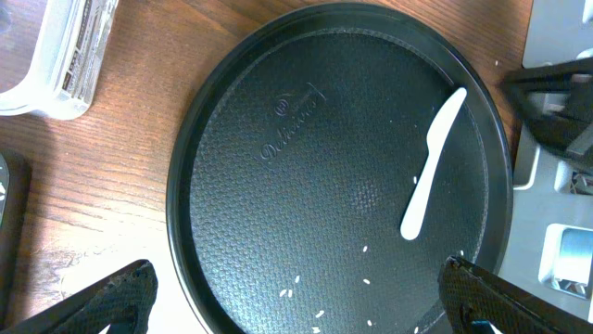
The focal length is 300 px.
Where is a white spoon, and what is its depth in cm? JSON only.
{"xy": [446, 116], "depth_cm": 32.4}
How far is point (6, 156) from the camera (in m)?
0.190
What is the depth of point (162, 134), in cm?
23.7
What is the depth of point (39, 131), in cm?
21.0
